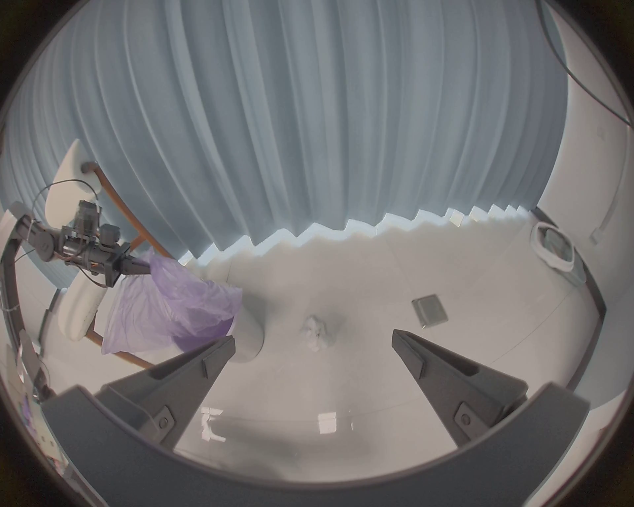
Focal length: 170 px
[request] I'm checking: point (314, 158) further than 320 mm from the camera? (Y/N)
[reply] Y
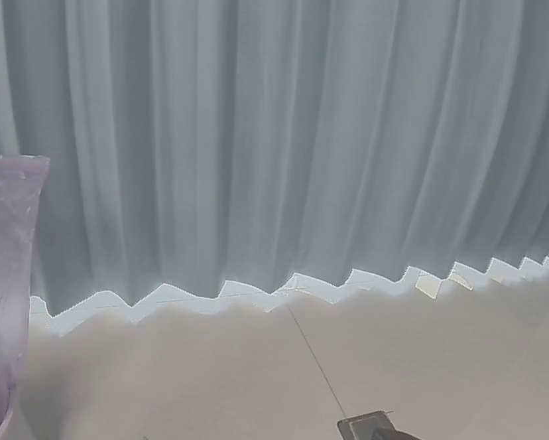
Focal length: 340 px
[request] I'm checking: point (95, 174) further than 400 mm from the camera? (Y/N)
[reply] Y
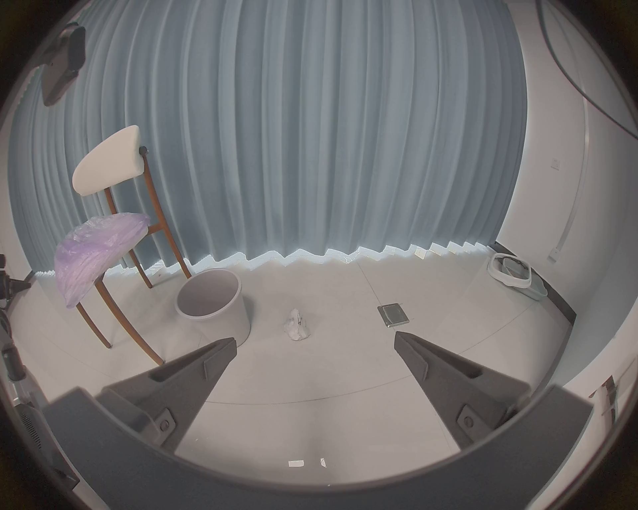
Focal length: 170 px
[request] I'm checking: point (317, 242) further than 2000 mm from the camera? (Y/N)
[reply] N
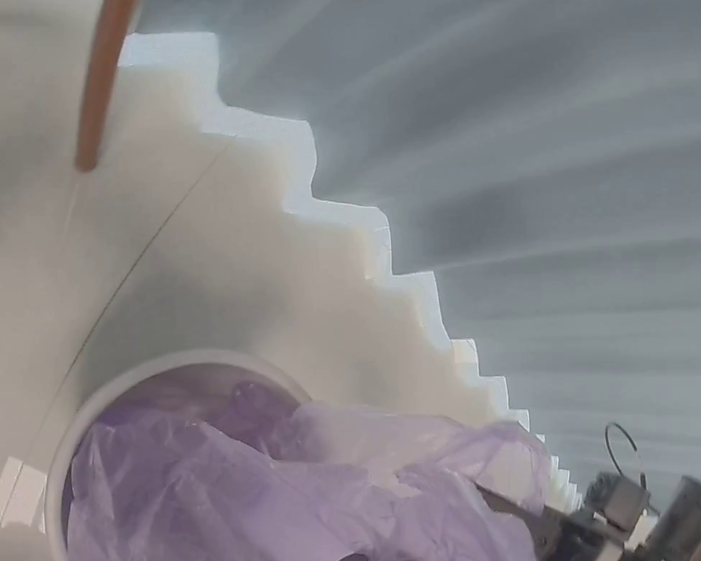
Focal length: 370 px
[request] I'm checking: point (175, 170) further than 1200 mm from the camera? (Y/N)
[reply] N
